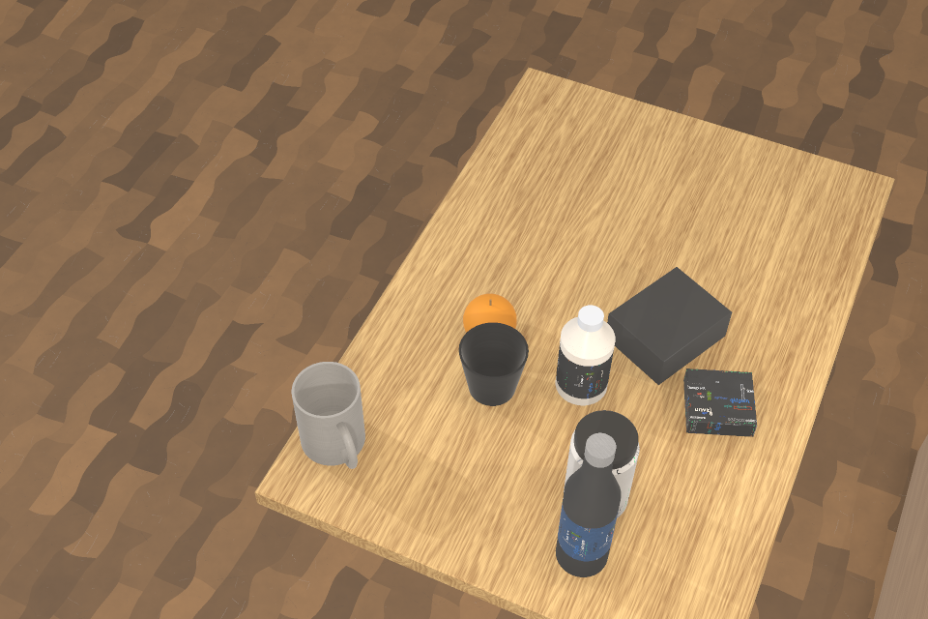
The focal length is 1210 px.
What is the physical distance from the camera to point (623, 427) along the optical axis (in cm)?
132.8

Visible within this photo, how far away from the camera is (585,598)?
4.423 feet

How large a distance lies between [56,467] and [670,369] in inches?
46.96

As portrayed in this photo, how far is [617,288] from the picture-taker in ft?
5.324

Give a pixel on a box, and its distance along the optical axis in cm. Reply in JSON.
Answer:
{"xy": [719, 402], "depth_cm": 147.9}

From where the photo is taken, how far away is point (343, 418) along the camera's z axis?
1.382 meters

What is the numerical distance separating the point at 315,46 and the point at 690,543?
183.4 cm

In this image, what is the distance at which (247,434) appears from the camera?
2204mm

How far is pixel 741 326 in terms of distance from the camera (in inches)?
62.39

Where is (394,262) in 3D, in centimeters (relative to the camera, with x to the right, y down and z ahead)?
(-14.0, -9.5, 246.0)

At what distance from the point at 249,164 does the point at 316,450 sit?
4.347ft

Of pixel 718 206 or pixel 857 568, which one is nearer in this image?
pixel 718 206

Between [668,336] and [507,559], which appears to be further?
[668,336]

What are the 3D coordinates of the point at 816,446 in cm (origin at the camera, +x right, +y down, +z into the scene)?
(63.8, 24.8, 219.6)

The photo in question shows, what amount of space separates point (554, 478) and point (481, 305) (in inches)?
9.36

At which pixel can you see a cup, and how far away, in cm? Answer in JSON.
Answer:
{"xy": [493, 359], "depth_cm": 152.7}

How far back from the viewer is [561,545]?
133.9 cm

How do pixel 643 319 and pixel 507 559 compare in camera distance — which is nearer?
pixel 507 559

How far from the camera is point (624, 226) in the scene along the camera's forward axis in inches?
66.61
